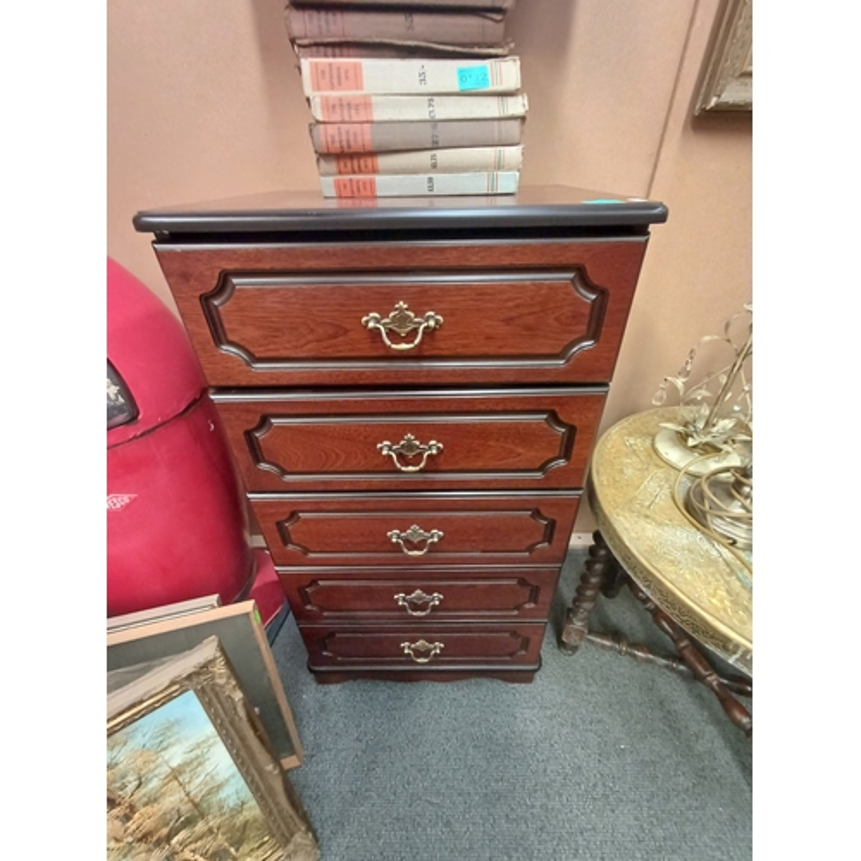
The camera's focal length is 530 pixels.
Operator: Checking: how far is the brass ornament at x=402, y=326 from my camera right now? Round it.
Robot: 58 cm.
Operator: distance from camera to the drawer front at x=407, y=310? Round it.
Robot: 57 cm.
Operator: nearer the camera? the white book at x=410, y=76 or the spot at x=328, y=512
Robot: The white book at x=410, y=76.
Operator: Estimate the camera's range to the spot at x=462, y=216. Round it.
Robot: 52 cm.
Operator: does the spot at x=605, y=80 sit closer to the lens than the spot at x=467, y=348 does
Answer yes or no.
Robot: No.
